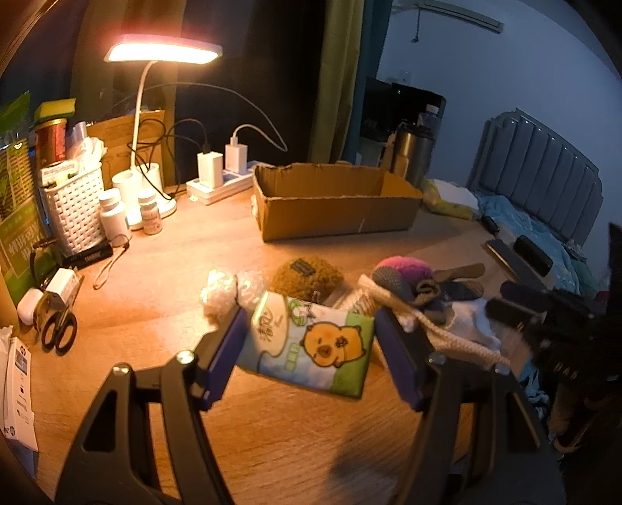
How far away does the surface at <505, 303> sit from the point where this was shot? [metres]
0.141 meters
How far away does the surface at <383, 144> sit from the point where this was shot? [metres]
1.144 meters
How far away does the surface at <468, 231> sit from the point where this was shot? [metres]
0.431 meters
